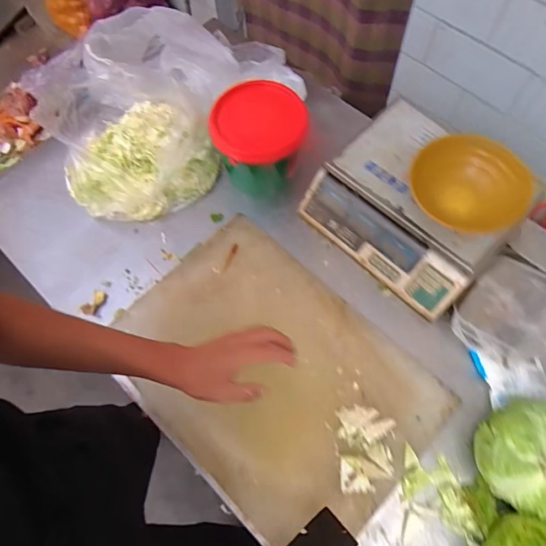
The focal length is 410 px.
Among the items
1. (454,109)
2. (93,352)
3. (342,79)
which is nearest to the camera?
(93,352)

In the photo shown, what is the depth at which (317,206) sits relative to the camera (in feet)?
2.803

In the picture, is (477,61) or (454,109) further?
(454,109)

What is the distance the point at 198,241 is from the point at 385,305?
41.4 centimetres

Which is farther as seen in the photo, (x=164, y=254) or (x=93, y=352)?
(x=164, y=254)

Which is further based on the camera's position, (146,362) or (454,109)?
(454,109)

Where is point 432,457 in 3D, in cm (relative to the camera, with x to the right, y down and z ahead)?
(26.7, 30.9, 68.8)

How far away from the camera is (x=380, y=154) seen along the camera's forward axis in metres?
0.810

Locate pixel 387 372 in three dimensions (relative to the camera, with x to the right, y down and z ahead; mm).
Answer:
(203, 176, 730)

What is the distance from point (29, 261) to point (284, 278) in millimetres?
549

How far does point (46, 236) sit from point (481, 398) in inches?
36.86

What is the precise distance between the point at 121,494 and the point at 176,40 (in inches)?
38.81

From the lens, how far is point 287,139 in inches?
30.31

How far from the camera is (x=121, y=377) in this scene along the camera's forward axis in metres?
0.744

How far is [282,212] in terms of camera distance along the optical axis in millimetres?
931

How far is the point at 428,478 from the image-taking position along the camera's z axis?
0.672 m

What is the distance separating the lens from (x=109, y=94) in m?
0.968

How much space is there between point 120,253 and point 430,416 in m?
0.682

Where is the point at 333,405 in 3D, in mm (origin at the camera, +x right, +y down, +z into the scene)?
(105, 229, 713)

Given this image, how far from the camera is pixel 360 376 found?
733 millimetres

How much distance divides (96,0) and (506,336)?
2104 millimetres

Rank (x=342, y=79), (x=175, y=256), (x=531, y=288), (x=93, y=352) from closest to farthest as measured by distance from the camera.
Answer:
(x=93, y=352), (x=531, y=288), (x=175, y=256), (x=342, y=79)

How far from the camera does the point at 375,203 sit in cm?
78.8
